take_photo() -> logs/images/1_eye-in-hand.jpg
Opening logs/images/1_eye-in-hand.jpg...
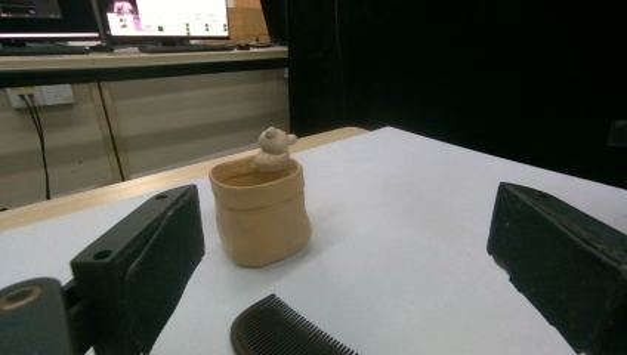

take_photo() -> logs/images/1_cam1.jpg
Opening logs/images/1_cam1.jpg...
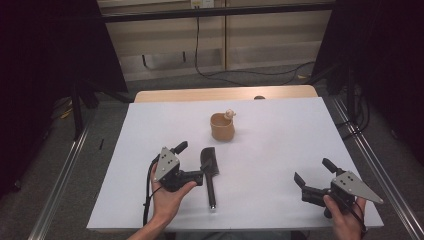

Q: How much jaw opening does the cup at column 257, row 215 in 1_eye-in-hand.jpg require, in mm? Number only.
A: 71
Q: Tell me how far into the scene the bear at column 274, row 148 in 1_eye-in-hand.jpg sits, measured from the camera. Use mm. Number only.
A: 279
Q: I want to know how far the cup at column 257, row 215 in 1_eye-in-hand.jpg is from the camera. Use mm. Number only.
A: 249
